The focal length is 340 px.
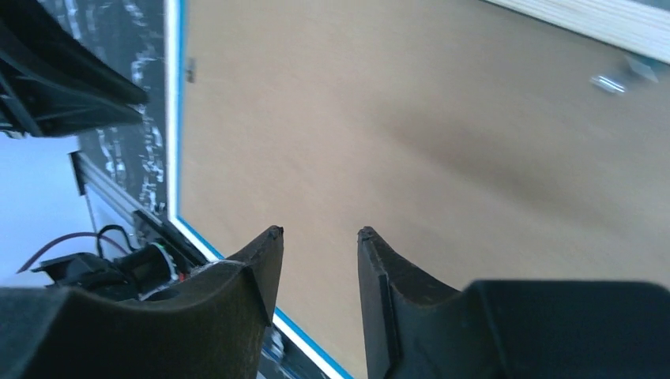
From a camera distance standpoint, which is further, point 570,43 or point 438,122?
point 438,122

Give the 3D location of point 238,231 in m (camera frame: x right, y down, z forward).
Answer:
(-0.104, 0.041, 0.366)

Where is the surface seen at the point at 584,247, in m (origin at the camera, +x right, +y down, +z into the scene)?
(0.128, 0.028, 0.175)

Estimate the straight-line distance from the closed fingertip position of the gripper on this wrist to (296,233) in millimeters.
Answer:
163

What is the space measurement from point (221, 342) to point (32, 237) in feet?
2.563

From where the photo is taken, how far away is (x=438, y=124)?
0.199 meters

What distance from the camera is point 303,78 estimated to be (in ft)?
0.806

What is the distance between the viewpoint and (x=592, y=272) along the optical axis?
0.176 m

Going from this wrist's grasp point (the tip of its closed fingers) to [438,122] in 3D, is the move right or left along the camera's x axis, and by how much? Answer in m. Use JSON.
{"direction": "right", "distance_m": 0.067}

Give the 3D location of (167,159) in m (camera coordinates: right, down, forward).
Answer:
(-0.201, -0.040, 0.408)

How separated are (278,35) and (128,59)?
0.251m

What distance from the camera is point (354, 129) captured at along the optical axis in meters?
0.236

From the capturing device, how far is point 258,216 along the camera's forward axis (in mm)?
335

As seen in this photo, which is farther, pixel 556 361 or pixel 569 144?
pixel 569 144

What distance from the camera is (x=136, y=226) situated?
1.777 ft

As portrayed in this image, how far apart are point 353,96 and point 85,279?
1.256 ft

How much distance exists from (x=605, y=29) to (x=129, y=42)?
42.5cm

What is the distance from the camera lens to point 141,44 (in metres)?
0.362

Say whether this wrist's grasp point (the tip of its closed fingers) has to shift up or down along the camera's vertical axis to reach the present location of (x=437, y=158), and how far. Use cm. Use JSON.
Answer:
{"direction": "up", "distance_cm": 3.9}

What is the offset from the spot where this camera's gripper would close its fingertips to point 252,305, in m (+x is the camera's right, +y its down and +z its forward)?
(-0.014, 0.012, -0.060)

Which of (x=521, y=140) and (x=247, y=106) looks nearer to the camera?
(x=521, y=140)

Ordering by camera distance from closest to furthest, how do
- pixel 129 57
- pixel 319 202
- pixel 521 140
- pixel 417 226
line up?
pixel 521 140 → pixel 417 226 → pixel 319 202 → pixel 129 57

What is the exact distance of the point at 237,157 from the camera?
1.066 ft

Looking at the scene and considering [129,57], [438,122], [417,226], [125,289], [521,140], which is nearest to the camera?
[521,140]

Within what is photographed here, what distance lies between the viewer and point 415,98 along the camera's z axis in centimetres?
20.3

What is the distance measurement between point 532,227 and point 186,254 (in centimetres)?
43.5

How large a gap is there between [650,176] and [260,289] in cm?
17.3
